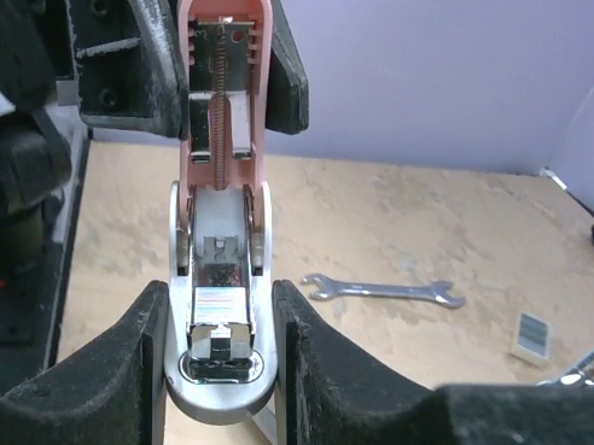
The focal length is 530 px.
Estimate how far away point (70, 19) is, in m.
0.18
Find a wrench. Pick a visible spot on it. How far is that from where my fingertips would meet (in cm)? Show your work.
Where the fingertips would meet: pixel (221, 290), depth ≈ 15.0 cm
Wrench: pixel (432, 293), depth ≈ 54.4 cm
Ahead = object depth − fingertip depth = 54.4 − 15.0 = 39.4 cm
Right of the fingertips ≈ 21.5 cm
Down from the fingertips ≈ 4.4 cm
Distance = √(ahead² + right² + down²) = √(39.4² + 21.5² + 4.4²) = 45.1 cm
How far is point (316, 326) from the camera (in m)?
0.11
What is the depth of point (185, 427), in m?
0.39
